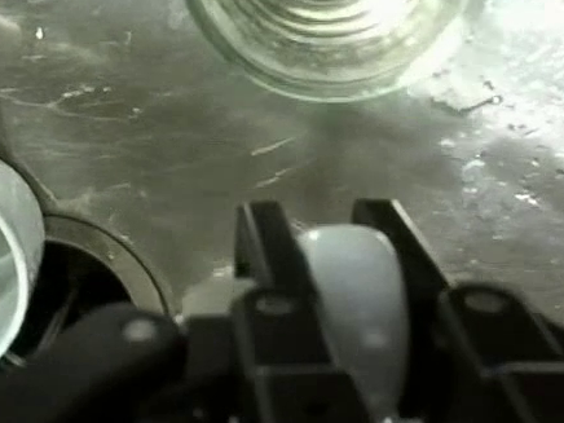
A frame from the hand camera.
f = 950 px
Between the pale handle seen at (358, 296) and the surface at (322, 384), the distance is 4.5 centimetres.
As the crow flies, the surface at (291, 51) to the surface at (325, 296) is 15.8 centimetres.
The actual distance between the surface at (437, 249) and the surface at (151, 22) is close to 15.3 centimetres.
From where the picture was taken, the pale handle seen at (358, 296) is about 14.3 centimetres away.
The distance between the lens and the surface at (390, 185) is 40.4 centimetres.
